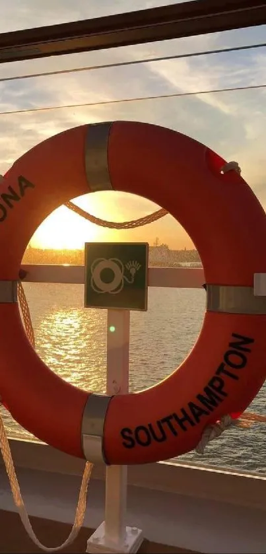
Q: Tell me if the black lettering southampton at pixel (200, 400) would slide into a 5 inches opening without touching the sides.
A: no
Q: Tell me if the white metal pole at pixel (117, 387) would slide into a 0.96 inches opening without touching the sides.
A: no
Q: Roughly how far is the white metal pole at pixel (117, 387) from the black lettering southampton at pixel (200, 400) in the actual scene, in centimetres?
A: 22.7
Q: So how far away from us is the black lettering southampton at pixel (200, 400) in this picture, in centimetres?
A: 163.1
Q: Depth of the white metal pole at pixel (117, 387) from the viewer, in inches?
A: 69.5
